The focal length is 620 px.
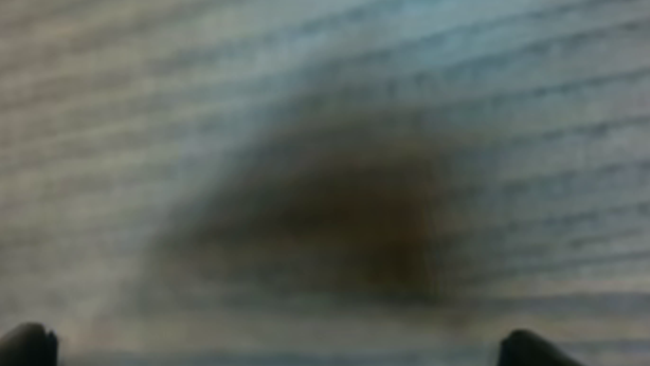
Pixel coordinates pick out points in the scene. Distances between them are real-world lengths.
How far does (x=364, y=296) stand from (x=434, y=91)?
4.4 centimetres

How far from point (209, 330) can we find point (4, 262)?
49 millimetres

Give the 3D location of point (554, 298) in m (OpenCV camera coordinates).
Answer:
(0.045, 0.023, 0.127)

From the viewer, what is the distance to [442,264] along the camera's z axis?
128mm

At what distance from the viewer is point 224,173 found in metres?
0.130

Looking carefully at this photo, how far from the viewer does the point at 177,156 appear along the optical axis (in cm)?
13.1

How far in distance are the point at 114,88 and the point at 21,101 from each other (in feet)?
0.072

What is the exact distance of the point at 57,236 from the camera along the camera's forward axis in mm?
134

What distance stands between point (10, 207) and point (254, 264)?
0.057 m

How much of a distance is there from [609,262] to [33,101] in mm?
126

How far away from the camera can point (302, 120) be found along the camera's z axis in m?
0.128

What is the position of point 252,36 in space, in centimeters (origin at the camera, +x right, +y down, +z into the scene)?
(-1.5, -3.1, 12.8)

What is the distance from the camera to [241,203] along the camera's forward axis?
130mm

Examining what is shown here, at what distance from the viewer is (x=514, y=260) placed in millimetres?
127

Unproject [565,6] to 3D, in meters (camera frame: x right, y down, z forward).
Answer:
(0.048, -0.035, 0.123)

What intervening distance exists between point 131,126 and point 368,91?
0.169ft

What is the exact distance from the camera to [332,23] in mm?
127

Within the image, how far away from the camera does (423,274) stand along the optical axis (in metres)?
0.128
